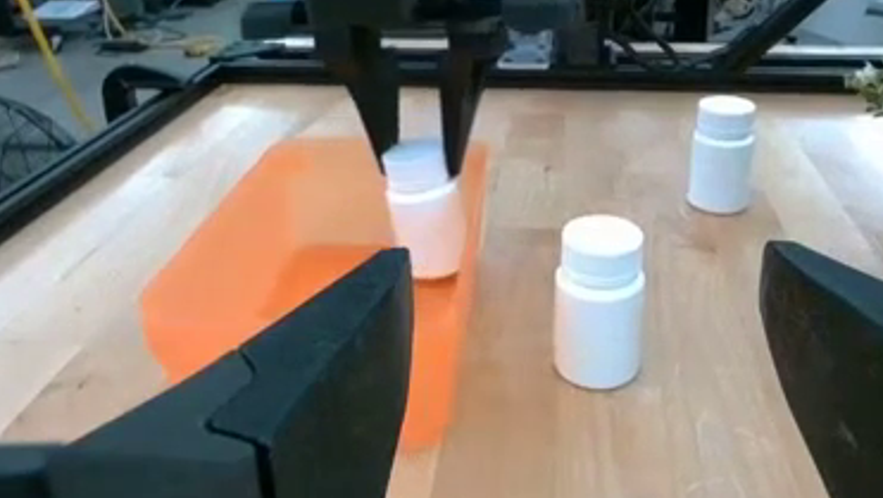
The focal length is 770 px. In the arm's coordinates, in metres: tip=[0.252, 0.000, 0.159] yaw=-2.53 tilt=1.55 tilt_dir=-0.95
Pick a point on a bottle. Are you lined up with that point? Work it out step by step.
Bottle: pixel (424, 225)
Going straight down, the gripper lands: below the picture
Offset right in the picture ≈ -0.056 m
Offset up in the picture ≈ 0.262 m
Picture right, in the arm's axes = (cos(yaw), sin(yaw)) = (cos(-2.53), sin(-2.53)) = (-0.819, -0.574)
Picture up, in the arm's axes = (-sin(yaw), cos(yaw)) = (0.574, -0.819)
Move = offset right × picture right + offset up × picture up = -0.056 × (-0.819, -0.574) + 0.262 × (0.574, -0.819) = (0.196, -0.182) m
Goal = tip + move = (0.252, 0.000) + (0.196, -0.182) = (0.448, -0.182) m
Distance to move = √(0.196² + (-0.182)²) = 0.267 m
Lined up (within 0.02 m)? 0.267 ≥ 0.02, so no
